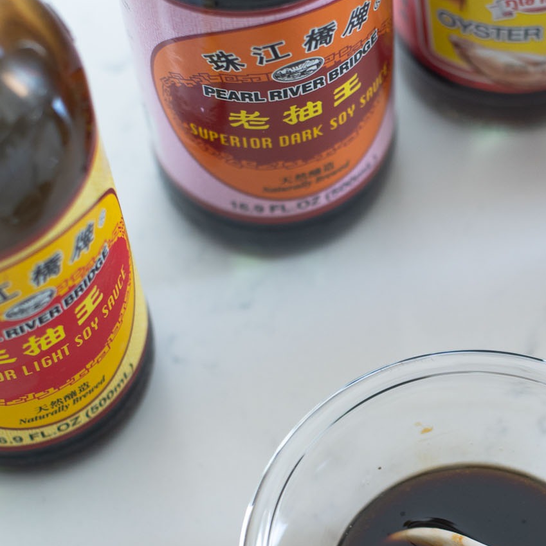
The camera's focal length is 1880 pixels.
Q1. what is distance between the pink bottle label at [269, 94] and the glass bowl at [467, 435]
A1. 0.108 m

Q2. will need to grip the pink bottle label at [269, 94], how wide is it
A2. 0.064 m

